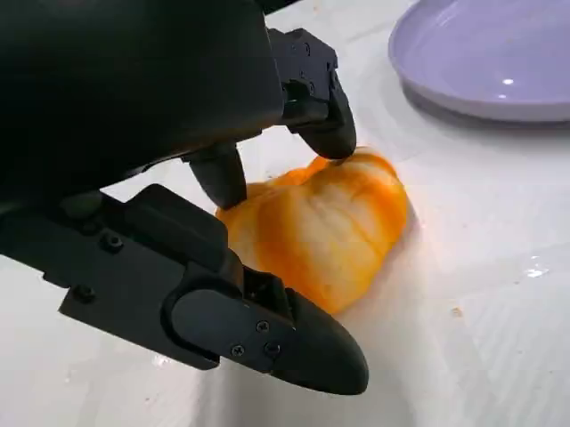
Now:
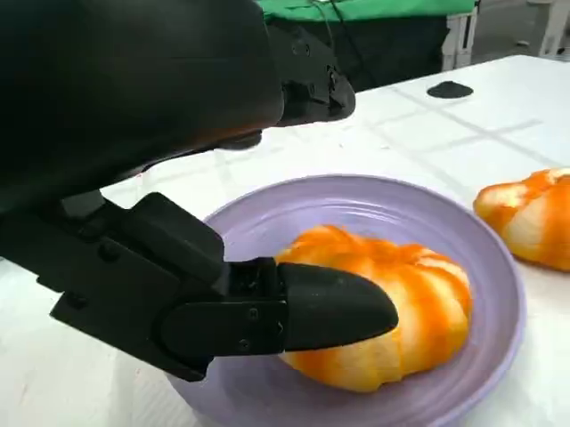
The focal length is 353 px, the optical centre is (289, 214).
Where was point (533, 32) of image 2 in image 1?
out of view
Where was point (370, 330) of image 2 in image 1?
on the gripper
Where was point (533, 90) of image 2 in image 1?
out of view
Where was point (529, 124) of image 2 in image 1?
out of view
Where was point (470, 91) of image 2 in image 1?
out of view
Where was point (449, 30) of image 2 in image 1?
out of view
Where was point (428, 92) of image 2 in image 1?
out of view
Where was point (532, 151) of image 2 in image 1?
out of view
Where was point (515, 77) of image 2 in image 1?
out of view
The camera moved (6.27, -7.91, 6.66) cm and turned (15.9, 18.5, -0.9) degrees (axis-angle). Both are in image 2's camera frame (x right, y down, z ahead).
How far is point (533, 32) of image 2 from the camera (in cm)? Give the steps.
Same point in image 1: out of view, so can't triangulate
Estimated depth ≈ 94.2 cm
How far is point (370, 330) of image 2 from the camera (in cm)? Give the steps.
Same point in image 1: it moves with the camera, so can't triangulate
Estimated depth ≈ 10.6 cm
